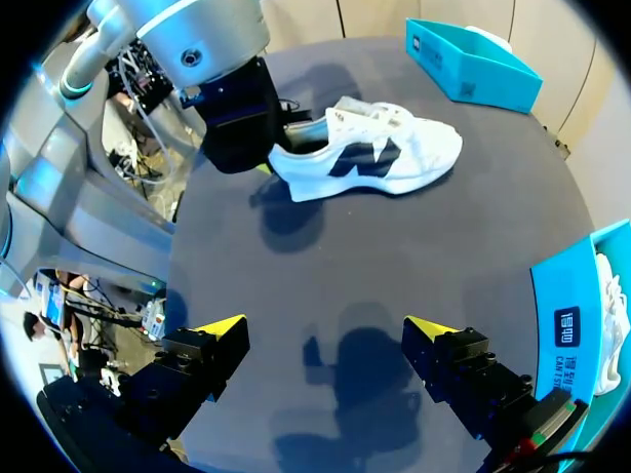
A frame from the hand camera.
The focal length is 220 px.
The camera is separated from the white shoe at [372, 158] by 10.3 inches.
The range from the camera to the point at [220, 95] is 5.9 inches.
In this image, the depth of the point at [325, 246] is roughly 11.9 inches.
